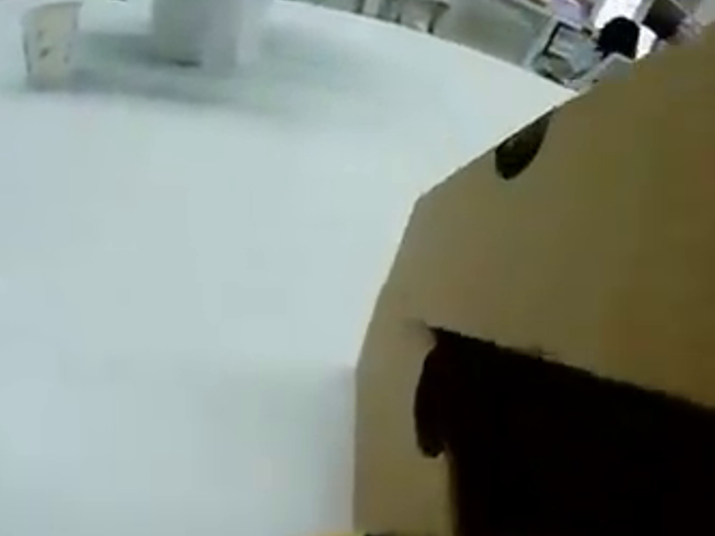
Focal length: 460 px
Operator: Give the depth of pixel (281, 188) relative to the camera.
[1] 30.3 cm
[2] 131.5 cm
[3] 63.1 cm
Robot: [1]
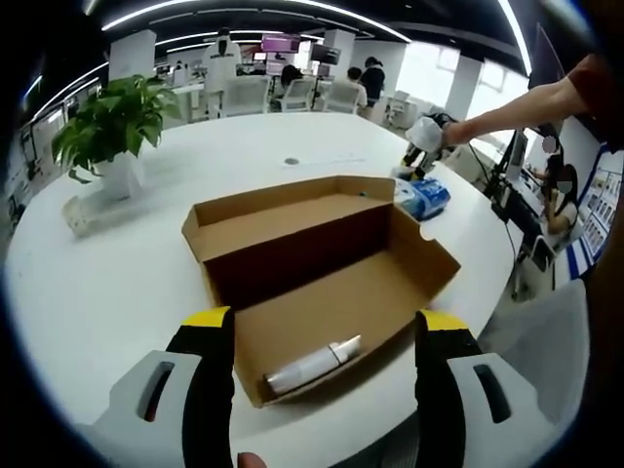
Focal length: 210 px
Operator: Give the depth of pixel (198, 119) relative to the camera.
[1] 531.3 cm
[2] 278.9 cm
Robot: [2]
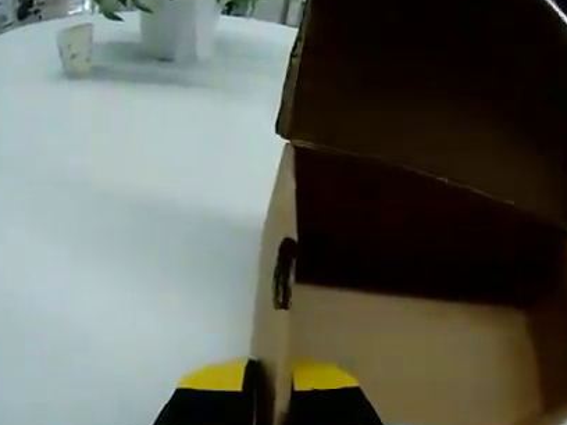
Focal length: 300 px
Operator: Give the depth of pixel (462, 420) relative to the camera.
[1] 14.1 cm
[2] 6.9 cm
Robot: [1]
